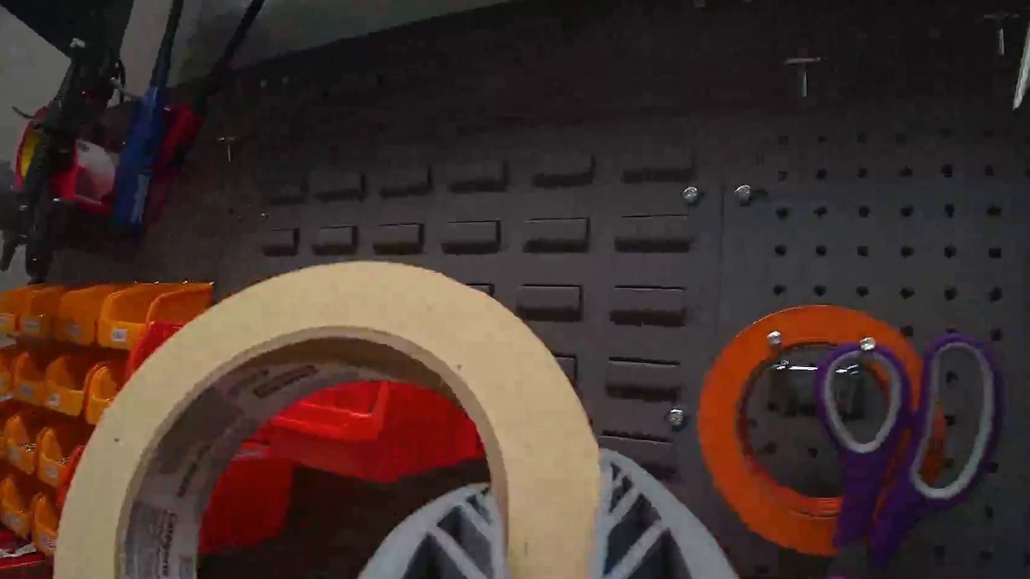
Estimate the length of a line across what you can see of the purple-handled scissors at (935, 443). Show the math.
True span ≈ 6.3 cm
Endpoints: (841, 457), (997, 435)
Apparent span = √((997 - 841)² + (457 - 435)²) = 158 px
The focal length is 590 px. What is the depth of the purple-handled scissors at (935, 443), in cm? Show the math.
Depth = focal length · true span / apparent span = 590 · 6.3 / 158 = 23.5 cm
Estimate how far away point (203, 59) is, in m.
0.86
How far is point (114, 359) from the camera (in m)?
0.58
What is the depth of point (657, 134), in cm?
42.2
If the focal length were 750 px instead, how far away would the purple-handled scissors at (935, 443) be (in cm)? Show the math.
Depth = focal length · true span / apparent span = 750 · 6.3 / 158 = 29.9 cm
